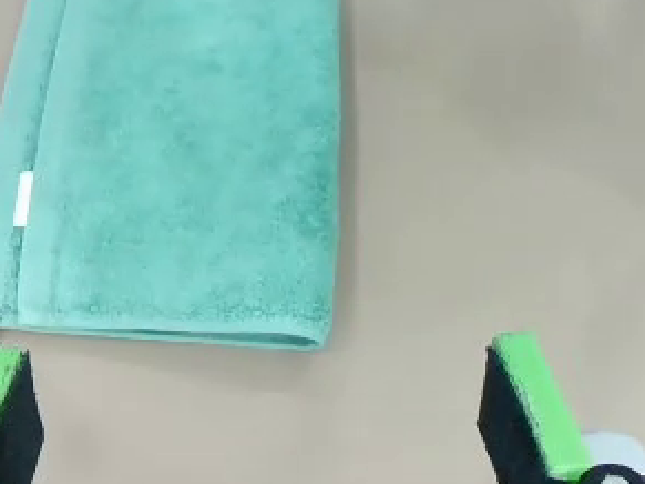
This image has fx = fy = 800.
Question: Say the depth of the spot at pixel [306, 311]. I need it in centimetres. Format: JSON
Answer: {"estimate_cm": 39.3}

Question: Give me the depth of the spot at pixel [362, 21]. I need it in centimetres. Format: JSON
Answer: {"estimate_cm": 46.5}

Question: In this picture, how far from the camera is the spot at pixel [497, 132], in centimetres? Format: JSON
Answer: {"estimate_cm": 44.7}

Question: How far into the scene is the spot at pixel [508, 298], counting from the camera, in centimetres? Format: JSON
Answer: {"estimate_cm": 41.1}

Question: What is the distance between the camera and the spot at pixel [486, 305], in centimetres? Format: JSON
Answer: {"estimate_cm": 40.8}

Question: For this image, determine the depth of the spot at pixel [251, 178]. I need it in centimetres. Format: JSON
Answer: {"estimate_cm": 41.6}

Question: What's the spatial distance between the spot at pixel [306, 311] and the spot at pixel [271, 107], in centimetres? Format: JSON
Answer: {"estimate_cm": 11.6}

